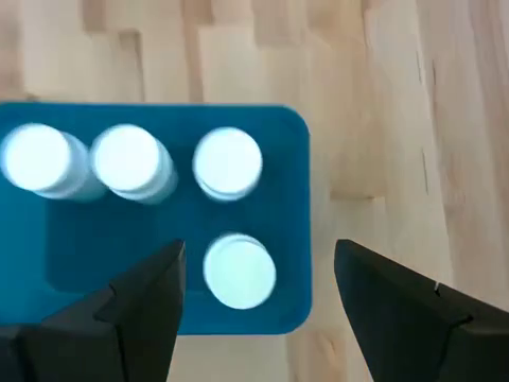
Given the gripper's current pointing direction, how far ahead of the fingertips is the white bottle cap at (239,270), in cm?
5.8
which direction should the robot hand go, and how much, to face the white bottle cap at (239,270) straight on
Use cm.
0.6 left / 4.3 down
